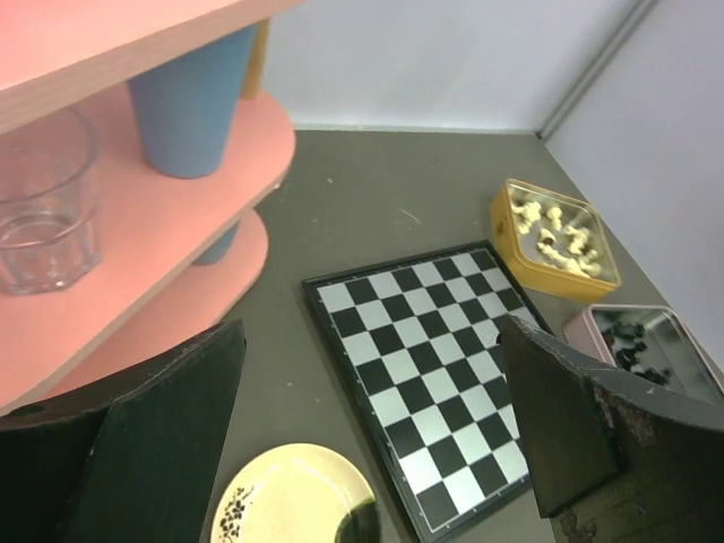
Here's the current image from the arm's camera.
Query: What is the distance between the camera and the round cream plate @ (x=295, y=498)? Roughly is fine. Say it as you would aloud.
Result: Four hundred ten millimetres
Query: From the round cream plate @ (x=295, y=498), how far is point (x=483, y=457)? Roughly is fine. Say it as you would aloud.
Result: Two hundred four millimetres
Query: How far would I have to move to get from point (x=430, y=33) to point (x=307, y=29) in a straight line? Roughly is fine. Say it as you would aloud.
Result: Two hundred seven millimetres
Query: Which is farther from the spot the photo was taken from, point (x=307, y=29) or point (x=541, y=120)?
Result: Point (x=541, y=120)
